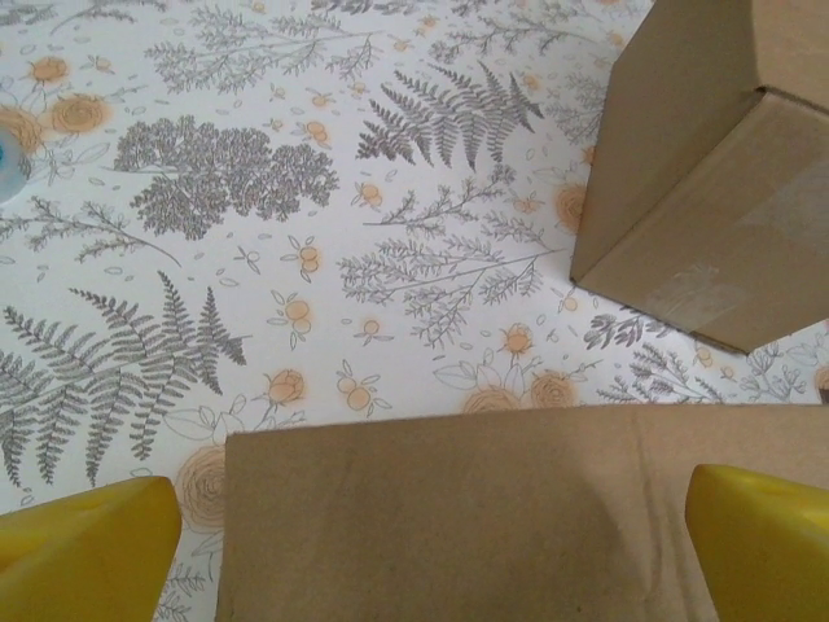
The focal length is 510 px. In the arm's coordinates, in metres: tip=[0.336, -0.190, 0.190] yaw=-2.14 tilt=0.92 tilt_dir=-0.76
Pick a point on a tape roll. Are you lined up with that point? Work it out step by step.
Tape roll: at (13, 158)
Spot straight below the gripper: (343, 532)
Gap right in the picture: about -0.193 m
Gap up in the picture: about 0.189 m
Picture right, in the arm's axes = (cos(yaw), sin(yaw)) = (cos(-2.14), sin(-2.14)) = (-0.539, -0.842)
Picture up, in the arm's axes = (-sin(yaw), cos(yaw)) = (0.842, -0.539)
Move = gap right * picture right + gap up * picture up = -0.193 * (-0.539, -0.842) + 0.189 * (0.842, -0.539) = (0.263, 0.061) m
Target = tip + move = (0.336, -0.190) + (0.263, 0.061) = (0.599, -0.129) m
Distance to move = sqrt(0.263^2 + 0.061^2) = 0.270 m
Lined up (within 0.02 m)? 0.270 >= 0.02, so no
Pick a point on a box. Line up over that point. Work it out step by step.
Box: at (704, 233)
Spot straight below the gripper: (343, 532)
Gap right in the picture: about 0.170 m
Gap up in the picture: about 0.137 m
Picture right, in the arm's axes = (cos(yaw), sin(yaw)) = (cos(-2.14), sin(-2.14)) = (-0.539, -0.842)
Picture up, in the arm's axes = (-sin(yaw), cos(yaw)) = (0.842, -0.539)
Move = gap right * picture right + gap up * picture up = 0.170 * (-0.539, -0.842) + 0.137 * (0.842, -0.539) = (0.024, -0.217) m
Target = tip + move = (0.336, -0.190) + (0.024, -0.217) = (0.360, -0.407) m
Distance to move = sqrt(0.024^2 + (-0.217)^2) = 0.218 m
Lined up already (within 0.02 m)? 0.218 >= 0.02, so no
